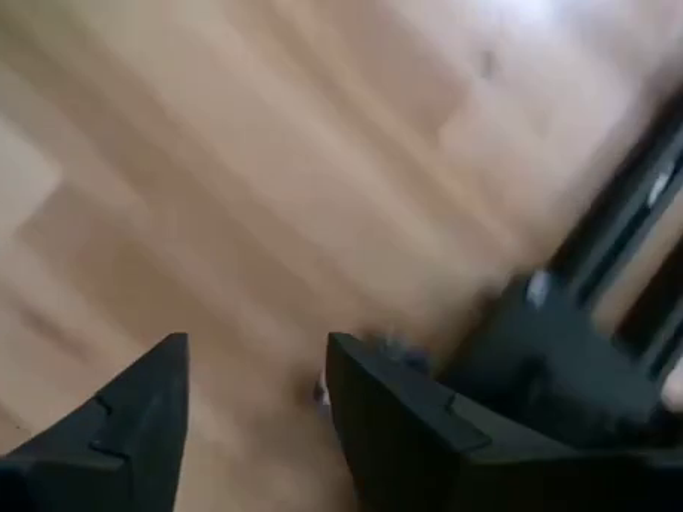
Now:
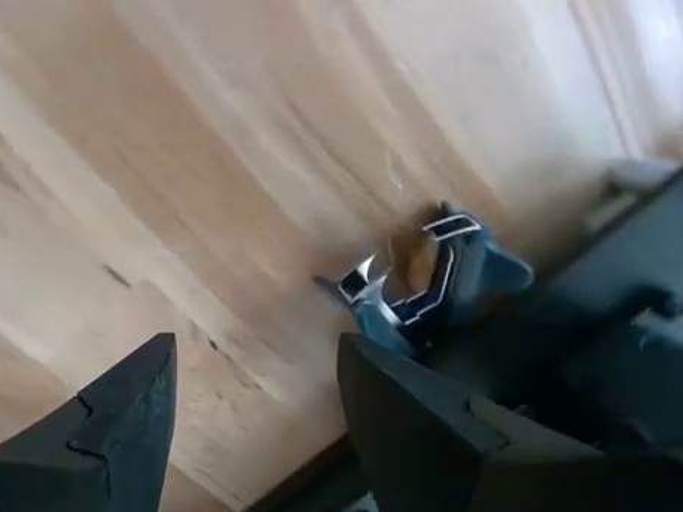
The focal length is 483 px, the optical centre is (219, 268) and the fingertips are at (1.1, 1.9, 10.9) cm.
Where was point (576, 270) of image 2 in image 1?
[472, 356]
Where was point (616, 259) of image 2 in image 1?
[501, 345]
